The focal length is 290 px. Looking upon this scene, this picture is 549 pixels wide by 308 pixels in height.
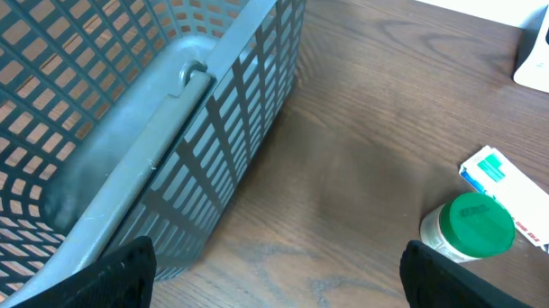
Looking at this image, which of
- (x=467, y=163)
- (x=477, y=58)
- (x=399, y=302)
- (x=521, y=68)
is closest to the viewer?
(x=399, y=302)

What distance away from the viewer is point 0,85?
1.015 ft

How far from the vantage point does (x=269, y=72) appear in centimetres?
28.7

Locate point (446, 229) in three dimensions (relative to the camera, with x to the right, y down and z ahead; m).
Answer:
(0.182, 0.080, 0.305)

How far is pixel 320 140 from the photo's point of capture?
44.2cm

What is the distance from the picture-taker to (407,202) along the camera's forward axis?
0.394 meters

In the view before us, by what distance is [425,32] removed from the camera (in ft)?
1.717

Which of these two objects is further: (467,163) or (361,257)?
(467,163)

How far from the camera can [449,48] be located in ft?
1.659

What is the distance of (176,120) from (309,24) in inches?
18.70

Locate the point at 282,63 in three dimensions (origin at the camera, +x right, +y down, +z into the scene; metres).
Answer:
(0.009, -0.099, 0.321)

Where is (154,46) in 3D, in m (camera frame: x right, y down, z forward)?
(-0.194, -0.175, 0.474)

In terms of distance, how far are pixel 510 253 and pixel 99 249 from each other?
44.7 cm

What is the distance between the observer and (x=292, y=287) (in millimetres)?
358

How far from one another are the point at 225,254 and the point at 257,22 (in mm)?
295

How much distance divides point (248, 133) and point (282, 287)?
0.196 metres

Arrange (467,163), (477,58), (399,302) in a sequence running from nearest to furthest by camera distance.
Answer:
(399,302) → (467,163) → (477,58)

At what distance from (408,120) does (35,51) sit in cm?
49.0

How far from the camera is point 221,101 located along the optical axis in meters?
0.208

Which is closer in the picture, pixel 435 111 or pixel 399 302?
pixel 399 302

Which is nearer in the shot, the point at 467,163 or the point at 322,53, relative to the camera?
the point at 467,163

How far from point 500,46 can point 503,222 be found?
1.208 ft

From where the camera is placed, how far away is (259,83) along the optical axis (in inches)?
10.75
